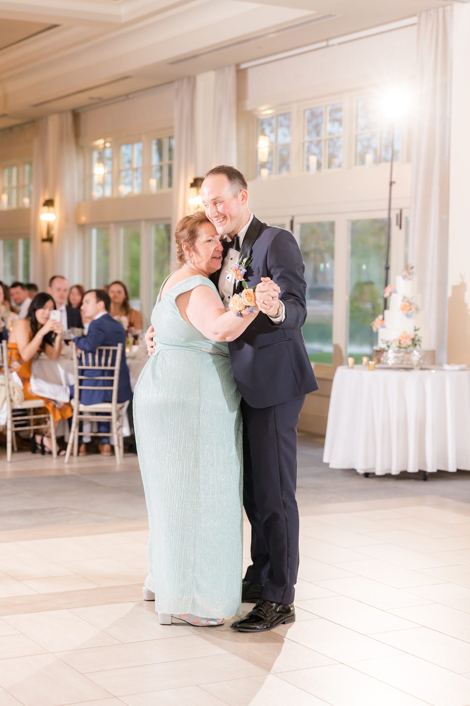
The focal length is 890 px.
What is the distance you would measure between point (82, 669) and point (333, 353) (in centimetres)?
662

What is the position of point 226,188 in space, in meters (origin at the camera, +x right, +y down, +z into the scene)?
(-0.03, -0.61, 3.32)

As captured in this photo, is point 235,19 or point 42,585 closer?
point 42,585

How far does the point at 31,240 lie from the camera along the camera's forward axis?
14.2 m

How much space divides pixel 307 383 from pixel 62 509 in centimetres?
278

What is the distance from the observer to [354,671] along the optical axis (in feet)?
10.1

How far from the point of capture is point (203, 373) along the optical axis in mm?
3412

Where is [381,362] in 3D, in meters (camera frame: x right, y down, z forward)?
(1.21, 0.08, 7.31)

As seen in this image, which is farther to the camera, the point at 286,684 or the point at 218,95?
the point at 218,95

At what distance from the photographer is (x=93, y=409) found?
745 centimetres

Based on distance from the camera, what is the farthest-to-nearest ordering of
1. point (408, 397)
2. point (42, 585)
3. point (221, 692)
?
point (408, 397), point (42, 585), point (221, 692)

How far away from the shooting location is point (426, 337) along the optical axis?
730cm

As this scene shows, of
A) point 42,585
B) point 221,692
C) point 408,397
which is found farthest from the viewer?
point 408,397

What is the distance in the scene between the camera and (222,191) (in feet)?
10.9

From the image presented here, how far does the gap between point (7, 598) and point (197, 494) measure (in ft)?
3.50

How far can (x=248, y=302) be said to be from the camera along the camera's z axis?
296 cm

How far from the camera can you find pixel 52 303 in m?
7.59

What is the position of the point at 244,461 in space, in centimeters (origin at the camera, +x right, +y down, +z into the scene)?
(4, 44, 360)

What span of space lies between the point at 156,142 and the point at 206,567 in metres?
9.50

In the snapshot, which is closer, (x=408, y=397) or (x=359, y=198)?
(x=408, y=397)

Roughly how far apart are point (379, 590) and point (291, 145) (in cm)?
663

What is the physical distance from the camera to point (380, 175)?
8.55 m

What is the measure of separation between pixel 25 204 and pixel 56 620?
1233 centimetres
